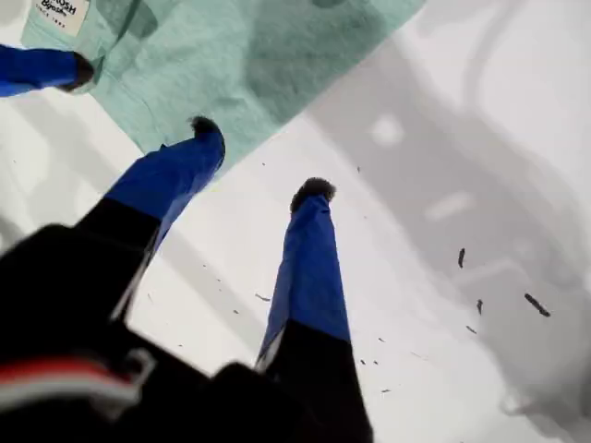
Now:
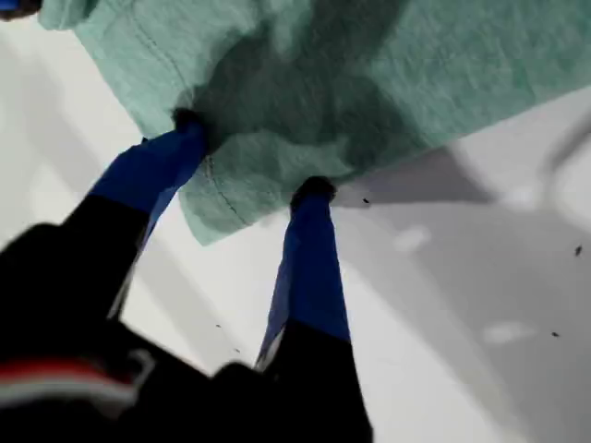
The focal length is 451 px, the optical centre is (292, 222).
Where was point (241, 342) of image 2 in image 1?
[223, 270]
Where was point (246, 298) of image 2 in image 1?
[221, 234]
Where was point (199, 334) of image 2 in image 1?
[197, 273]
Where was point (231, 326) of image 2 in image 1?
[216, 259]
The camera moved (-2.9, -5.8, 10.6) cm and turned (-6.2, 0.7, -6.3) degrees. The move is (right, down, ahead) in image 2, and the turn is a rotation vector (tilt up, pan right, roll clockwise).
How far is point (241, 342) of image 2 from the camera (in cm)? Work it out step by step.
Same point in image 1: (223, 270)
Lens distortion: small
Without the rotation = (223, 270) rotated by (6.2, -0.7, 6.3) degrees = (216, 213)
Shift in y = 213 - 342 = -129 px
Pixels from centre = 213 - 222 = -9 px
Depth = (focal length * move down - pixels from centre * move ahead) / shift = (451 * (-5.8) - (-9) * 10.6) / (-129) = (-2615.8 - (-95.4)) / (-129) = -2520.4 / (-129) = 19.5 cm
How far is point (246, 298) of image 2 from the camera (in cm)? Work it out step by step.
Same point in image 1: (221, 234)
Lens distortion: small
Without the rotation = (221, 234) rotated by (6.2, -0.7, 6.3) degrees = (217, 177)
Shift in y = 177 - 298 = -121 px
Pixels from centre = 177 - 222 = -45 px
Depth = (focal length * move down - pixels from centre * move ahead) / shift = (451 * (-5.8) - (-45) * 10.6) / (-121) = (-2615.8 - (-477)) / (-121) = -2138.8 / (-121) = 17.7 cm
